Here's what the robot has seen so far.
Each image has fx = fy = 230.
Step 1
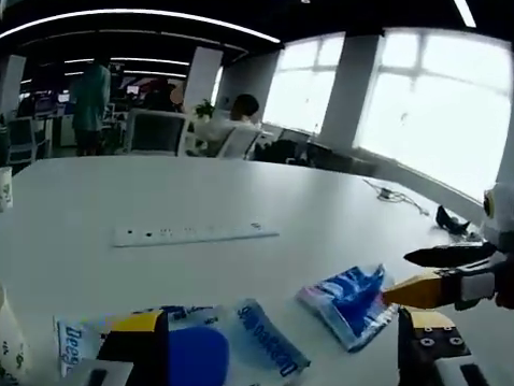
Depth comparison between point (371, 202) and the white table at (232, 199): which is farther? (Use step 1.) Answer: point (371, 202)
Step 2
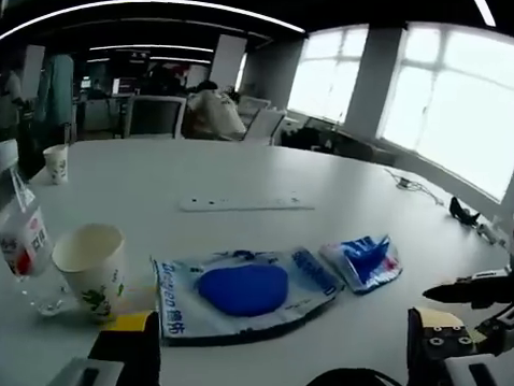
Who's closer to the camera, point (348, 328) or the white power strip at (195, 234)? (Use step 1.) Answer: point (348, 328)
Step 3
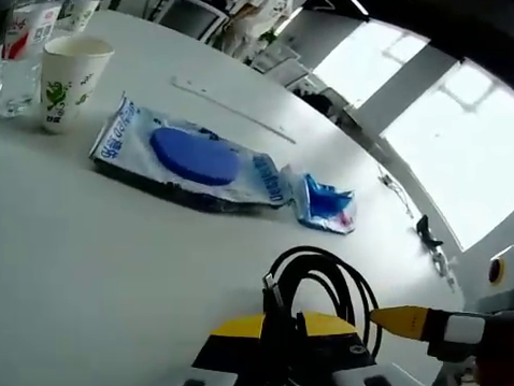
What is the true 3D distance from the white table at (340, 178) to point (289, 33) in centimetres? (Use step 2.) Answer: 491
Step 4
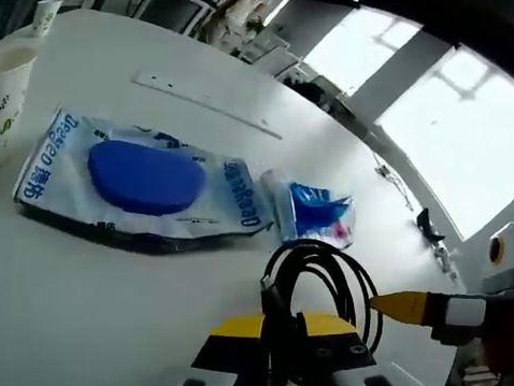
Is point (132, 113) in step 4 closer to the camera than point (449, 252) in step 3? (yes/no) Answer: yes
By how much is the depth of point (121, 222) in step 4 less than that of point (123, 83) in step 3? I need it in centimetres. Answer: 13
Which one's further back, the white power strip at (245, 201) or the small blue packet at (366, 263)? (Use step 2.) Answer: white power strip
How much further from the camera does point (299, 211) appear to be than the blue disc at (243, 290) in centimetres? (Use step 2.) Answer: 24
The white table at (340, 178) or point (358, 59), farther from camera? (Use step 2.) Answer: point (358, 59)
